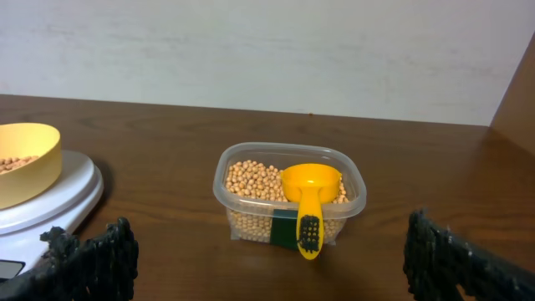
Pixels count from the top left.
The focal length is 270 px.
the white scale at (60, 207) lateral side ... left
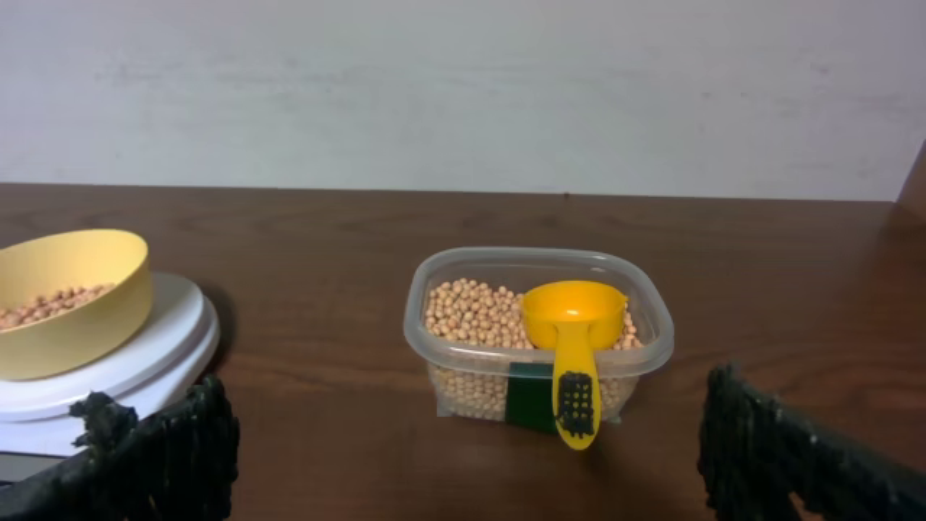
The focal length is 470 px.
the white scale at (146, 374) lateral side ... left
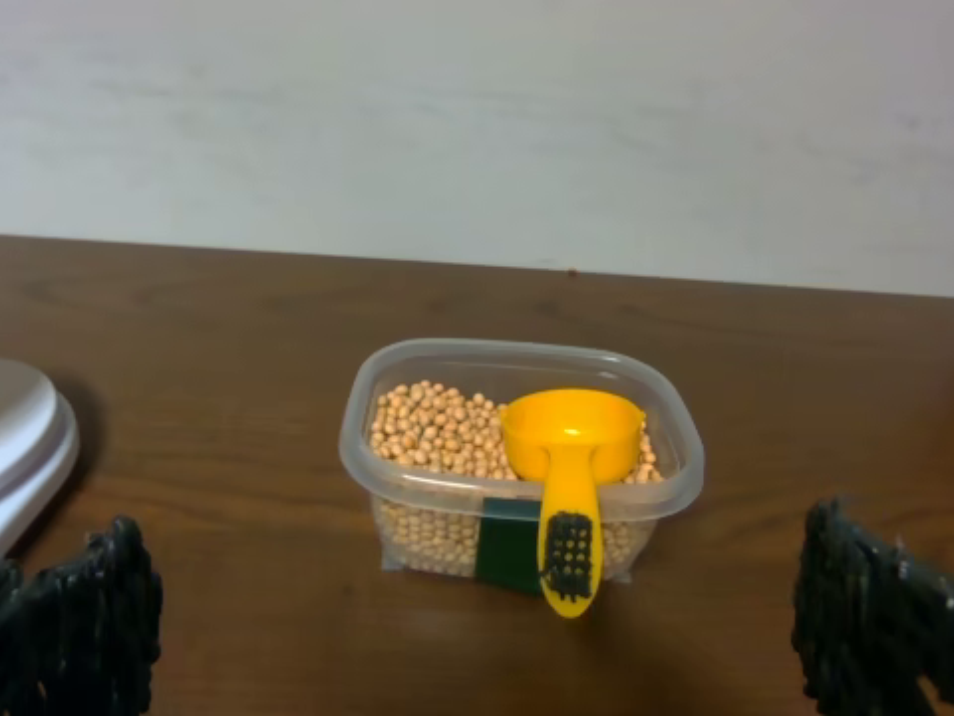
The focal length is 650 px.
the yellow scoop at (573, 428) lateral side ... right
